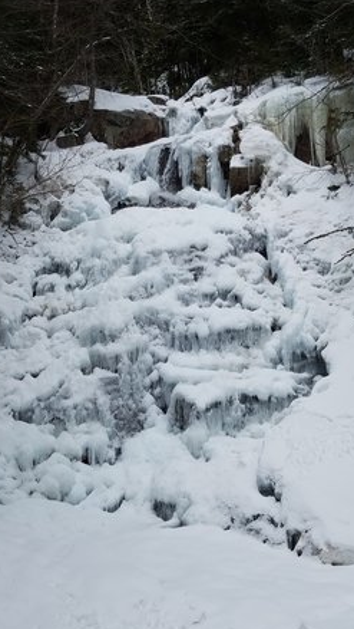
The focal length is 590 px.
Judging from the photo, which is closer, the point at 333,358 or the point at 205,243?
the point at 333,358

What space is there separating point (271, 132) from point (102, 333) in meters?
6.18

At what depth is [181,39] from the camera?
59.0ft

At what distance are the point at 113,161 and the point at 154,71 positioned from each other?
9877mm

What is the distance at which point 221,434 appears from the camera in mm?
7417

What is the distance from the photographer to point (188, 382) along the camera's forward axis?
7.80 meters

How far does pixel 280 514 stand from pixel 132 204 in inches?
296

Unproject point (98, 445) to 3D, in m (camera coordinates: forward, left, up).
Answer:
(7.56, 0.98, -1.63)

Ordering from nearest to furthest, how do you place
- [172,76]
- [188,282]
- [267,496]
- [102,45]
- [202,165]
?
[267,496], [188,282], [202,165], [102,45], [172,76]

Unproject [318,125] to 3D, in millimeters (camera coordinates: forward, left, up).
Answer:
(11943, -2948, 3915)

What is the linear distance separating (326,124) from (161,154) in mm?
3554

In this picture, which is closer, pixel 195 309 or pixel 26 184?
pixel 195 309

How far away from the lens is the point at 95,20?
44.3ft

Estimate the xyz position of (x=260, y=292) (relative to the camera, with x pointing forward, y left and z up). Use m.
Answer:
(9.14, -1.29, 0.35)

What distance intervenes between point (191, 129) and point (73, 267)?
20.3 ft

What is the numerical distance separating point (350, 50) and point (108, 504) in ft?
37.0

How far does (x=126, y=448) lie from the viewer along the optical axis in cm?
754

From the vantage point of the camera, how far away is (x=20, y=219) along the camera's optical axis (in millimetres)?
11736

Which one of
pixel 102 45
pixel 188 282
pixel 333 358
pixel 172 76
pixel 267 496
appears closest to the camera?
pixel 267 496

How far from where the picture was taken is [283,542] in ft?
19.6

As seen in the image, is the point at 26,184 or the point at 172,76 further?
the point at 172,76

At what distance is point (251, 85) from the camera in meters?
14.7

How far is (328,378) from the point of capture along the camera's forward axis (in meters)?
7.63
